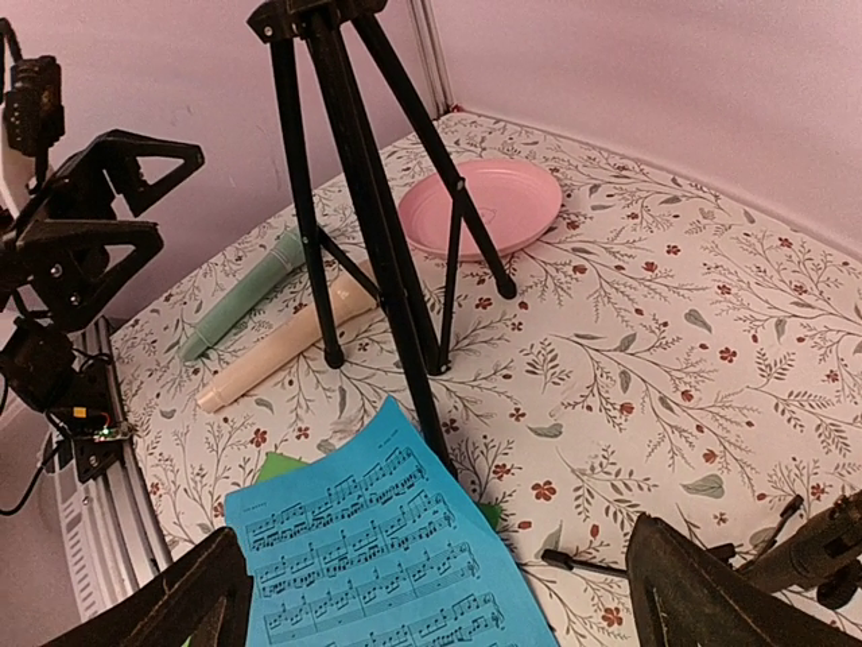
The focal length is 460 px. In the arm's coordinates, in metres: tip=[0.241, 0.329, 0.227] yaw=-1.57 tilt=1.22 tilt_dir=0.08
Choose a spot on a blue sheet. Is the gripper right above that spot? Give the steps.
Blue sheet: pixel (369, 549)
Where the gripper would land: (512, 632)
Offset right in the image ≈ -0.098 m
Offset up in the image ≈ 0.067 m
Image right, in the arm's axes = (cos(yaw), sin(yaw)) = (cos(-1.57), sin(-1.57)) = (0.001, -1.000)
Image up, in the arm's axes = (-sin(yaw), cos(yaw)) = (1.000, 0.001)
Move = offset right × image right + offset up × image up = -0.098 × (0.001, -1.000) + 0.067 × (1.000, 0.001) = (0.067, 0.098) m
New position = tip + move = (0.241, 0.329) + (0.067, 0.098) = (0.308, 0.427) m
Distance to move = √(0.067² + 0.098²) = 0.119 m
Lined up (within 0.02 m)? 0.119 ≥ 0.02, so no
